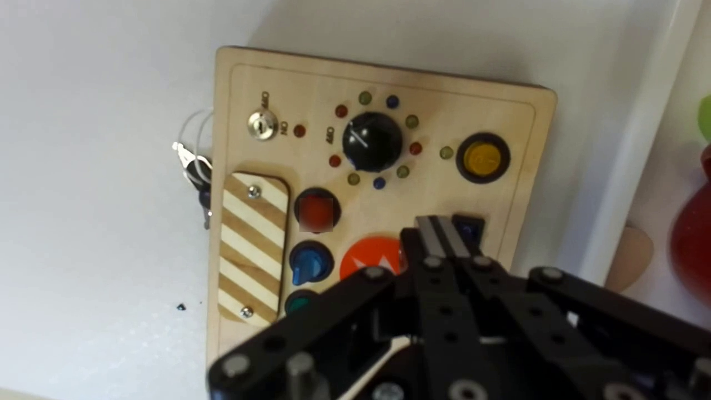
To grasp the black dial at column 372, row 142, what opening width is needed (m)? 0.026
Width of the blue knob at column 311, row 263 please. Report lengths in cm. 2.2
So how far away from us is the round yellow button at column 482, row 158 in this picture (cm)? 17.8
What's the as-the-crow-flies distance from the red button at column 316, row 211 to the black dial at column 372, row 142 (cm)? 4.4
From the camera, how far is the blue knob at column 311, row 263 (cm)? 20.0
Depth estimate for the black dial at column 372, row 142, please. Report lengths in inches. 6.9
